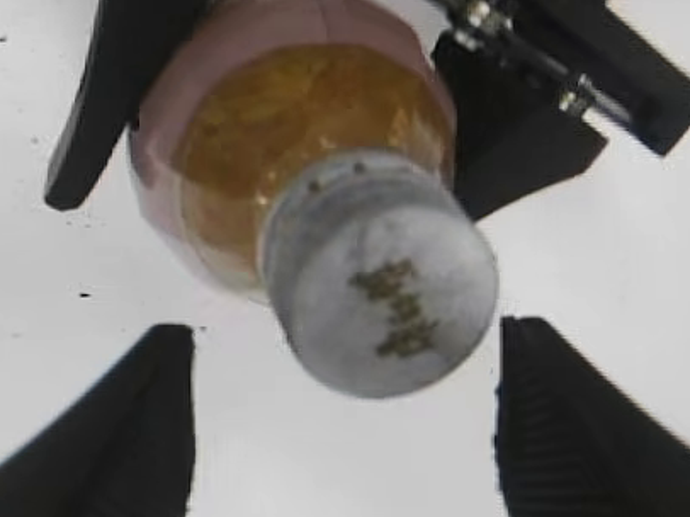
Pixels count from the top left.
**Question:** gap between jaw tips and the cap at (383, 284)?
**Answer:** About 0.03 m

